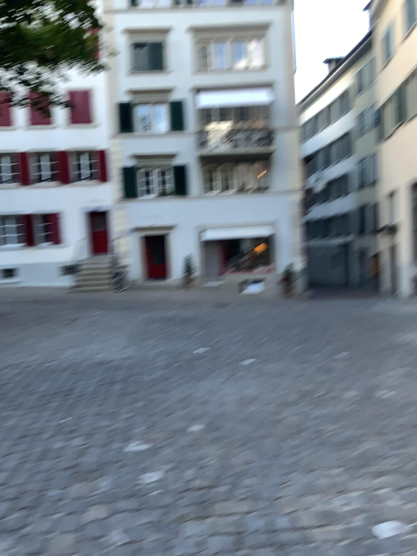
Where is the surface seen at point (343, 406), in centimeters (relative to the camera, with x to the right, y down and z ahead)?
(114, 113, 386)

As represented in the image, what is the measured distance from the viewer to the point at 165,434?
331 cm

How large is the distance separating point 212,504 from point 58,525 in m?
0.77

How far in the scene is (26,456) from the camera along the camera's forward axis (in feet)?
9.88

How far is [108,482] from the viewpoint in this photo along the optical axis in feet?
8.69

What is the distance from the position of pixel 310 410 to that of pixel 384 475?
1.14m

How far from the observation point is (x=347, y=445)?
3.08 meters

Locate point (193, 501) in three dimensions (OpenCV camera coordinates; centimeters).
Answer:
(-7, 120, 241)

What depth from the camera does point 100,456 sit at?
2.98 meters

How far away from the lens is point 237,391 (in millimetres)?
4336

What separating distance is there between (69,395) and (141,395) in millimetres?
661

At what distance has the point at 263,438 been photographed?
3229mm

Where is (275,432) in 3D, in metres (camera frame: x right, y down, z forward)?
(0.50, 1.16, 3.34)

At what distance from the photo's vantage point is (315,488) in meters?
2.53

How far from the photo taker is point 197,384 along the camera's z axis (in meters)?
4.52
